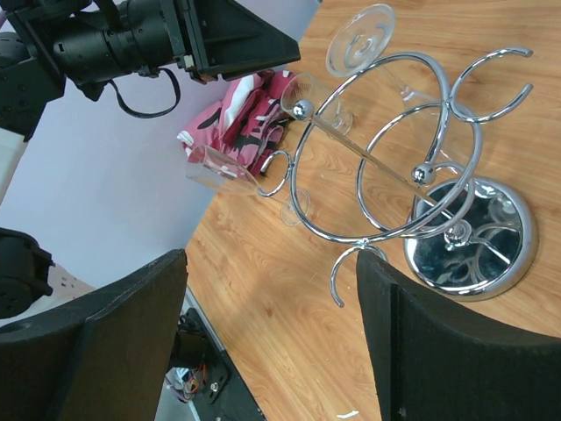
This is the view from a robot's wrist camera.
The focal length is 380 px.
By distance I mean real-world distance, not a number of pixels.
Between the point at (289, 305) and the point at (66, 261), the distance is 0.54 m.
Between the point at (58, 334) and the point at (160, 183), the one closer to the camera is the point at (58, 334).
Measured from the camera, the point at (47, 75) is 0.31 m away.
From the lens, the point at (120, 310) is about 0.09 m away.
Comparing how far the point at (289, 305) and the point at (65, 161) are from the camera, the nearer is the point at (289, 305).
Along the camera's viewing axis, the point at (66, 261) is 0.83 m out.
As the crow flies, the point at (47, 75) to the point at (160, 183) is 0.56 m.
